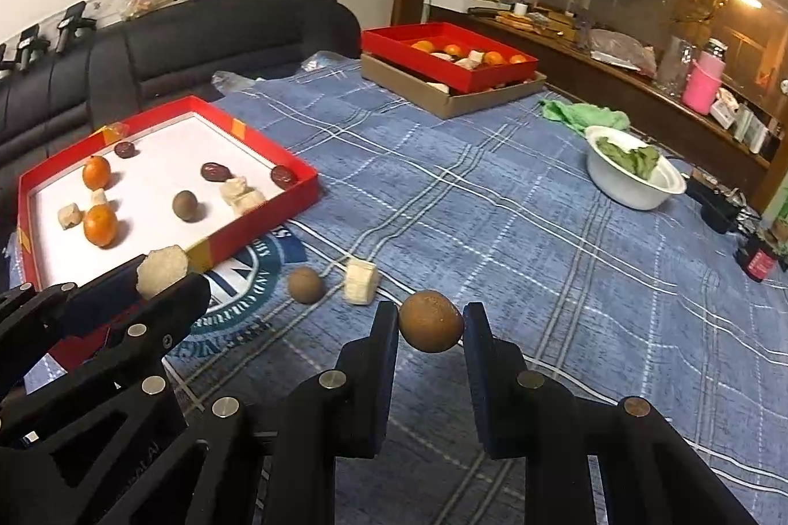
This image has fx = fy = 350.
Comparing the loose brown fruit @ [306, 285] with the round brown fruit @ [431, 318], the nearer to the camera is the round brown fruit.
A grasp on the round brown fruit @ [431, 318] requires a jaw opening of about 2 cm.
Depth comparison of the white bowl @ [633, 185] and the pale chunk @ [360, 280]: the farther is the white bowl.
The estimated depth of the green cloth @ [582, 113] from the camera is 55 cm.
